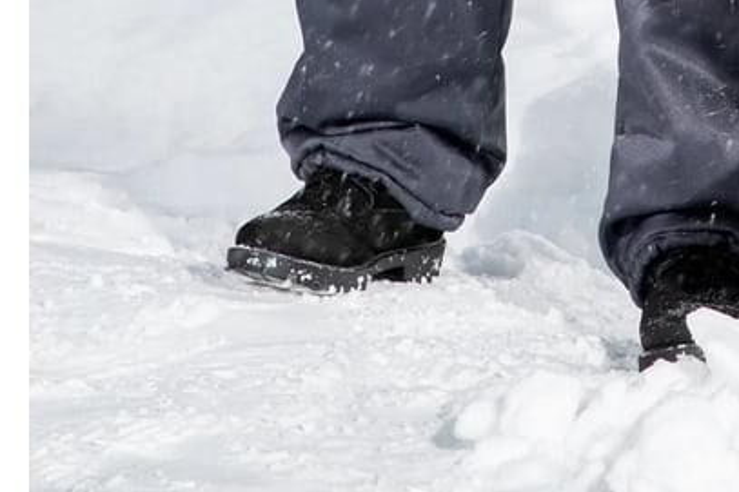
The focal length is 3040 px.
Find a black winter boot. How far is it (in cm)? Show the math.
Pixel: (335, 238)
Endpoints: (226, 249), (442, 233)
Span in the image = sqrt((442 - 226)**2 + (249 - 233)**2) = 217 px
Actual span ~ 21.9 cm
Distance from the camera = focal length * actual span / span in the image = 3040 * 21.9 / 217 = 306.8 cm
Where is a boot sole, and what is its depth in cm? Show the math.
Pixel: (335, 275)
Endpoints: (226, 267), (442, 265)
Span in the image = sqrt((442 - 226)**2 + (267 - 265)**2) = 216 px
Actual span ~ 21.7 cm
Distance from the camera = focal length * actual span / span in the image = 3040 * 21.7 / 216 = 305.4 cm
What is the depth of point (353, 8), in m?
3.112
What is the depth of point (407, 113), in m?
3.118
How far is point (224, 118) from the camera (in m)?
3.702
